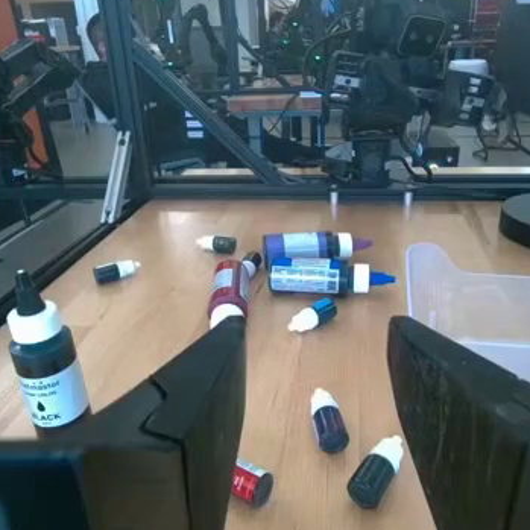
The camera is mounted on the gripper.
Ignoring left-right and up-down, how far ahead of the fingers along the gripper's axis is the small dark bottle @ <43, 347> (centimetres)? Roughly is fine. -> About 15 centimetres
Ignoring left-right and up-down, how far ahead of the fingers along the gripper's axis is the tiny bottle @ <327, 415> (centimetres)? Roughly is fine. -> About 16 centimetres
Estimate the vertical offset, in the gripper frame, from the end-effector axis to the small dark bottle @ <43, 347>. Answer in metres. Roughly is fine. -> 0.09 metres down
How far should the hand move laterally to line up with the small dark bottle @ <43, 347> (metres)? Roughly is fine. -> 0.14 metres left
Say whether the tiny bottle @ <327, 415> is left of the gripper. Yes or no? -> No
